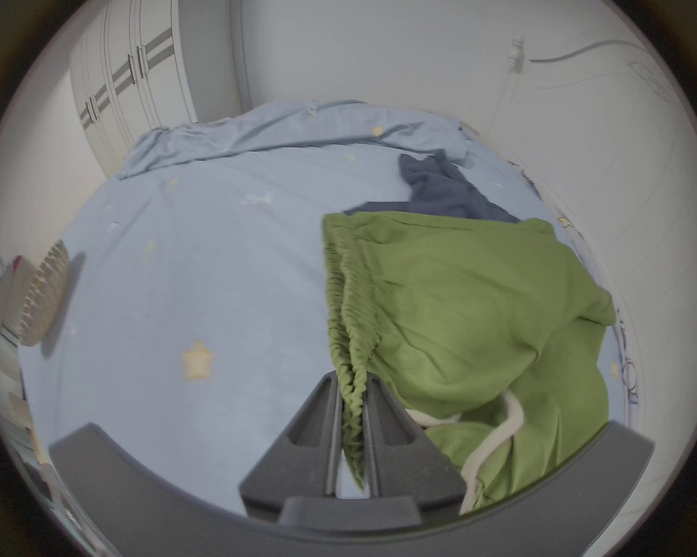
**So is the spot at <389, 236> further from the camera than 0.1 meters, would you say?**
yep

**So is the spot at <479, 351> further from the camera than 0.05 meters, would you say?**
yep

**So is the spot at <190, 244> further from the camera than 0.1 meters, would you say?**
yep

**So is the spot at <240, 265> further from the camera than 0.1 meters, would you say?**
yep

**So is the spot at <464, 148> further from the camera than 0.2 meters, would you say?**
yep

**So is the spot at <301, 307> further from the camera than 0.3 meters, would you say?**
nope

